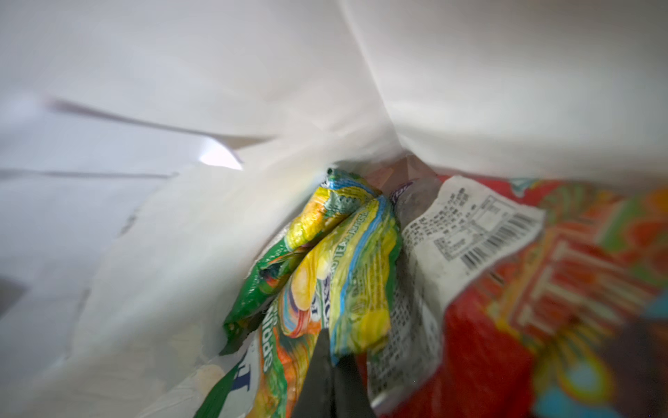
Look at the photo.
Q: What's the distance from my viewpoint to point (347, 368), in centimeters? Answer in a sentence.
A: From where the picture was taken, point (347, 368) is about 7.1 centimeters away.
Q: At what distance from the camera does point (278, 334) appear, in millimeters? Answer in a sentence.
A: Point (278, 334) is at a depth of 131 millimeters.
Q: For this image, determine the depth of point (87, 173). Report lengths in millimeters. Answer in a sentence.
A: Point (87, 173) appears at a camera distance of 62 millimeters.
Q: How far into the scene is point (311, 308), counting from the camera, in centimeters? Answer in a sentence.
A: The z-distance from the camera to point (311, 308) is 11.4 centimeters.
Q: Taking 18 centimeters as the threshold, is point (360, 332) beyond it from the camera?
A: Nope
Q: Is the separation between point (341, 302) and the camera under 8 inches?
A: Yep
